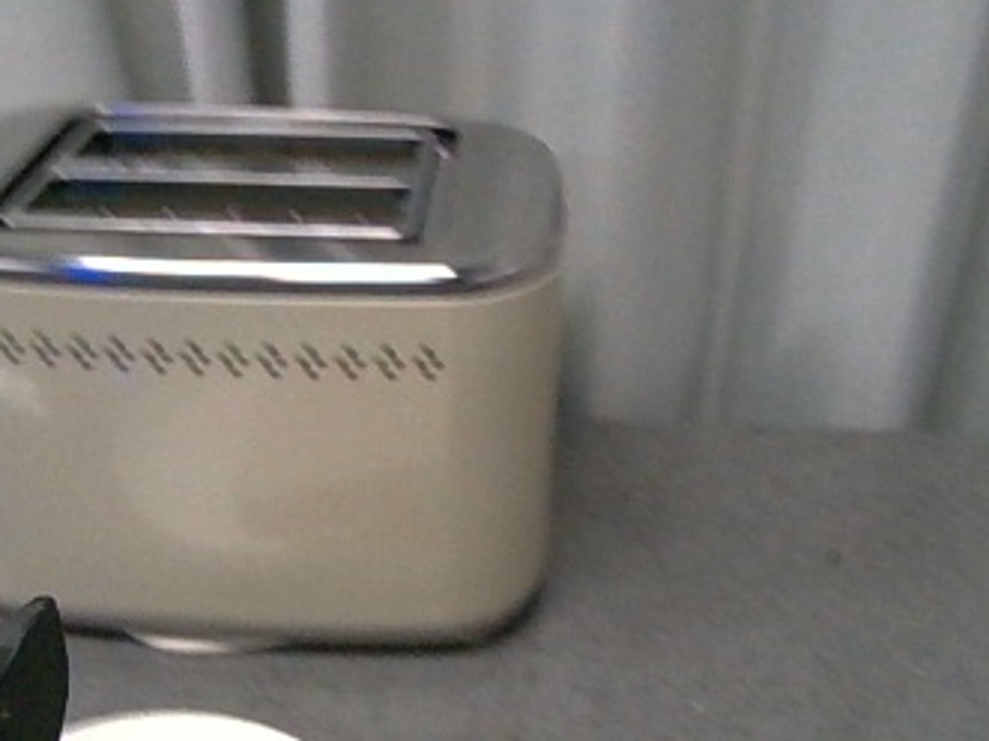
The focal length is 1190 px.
<question>How far are the pincers' tips from the toaster? Round it.</question>
<answer>13 in, roughly.</answer>
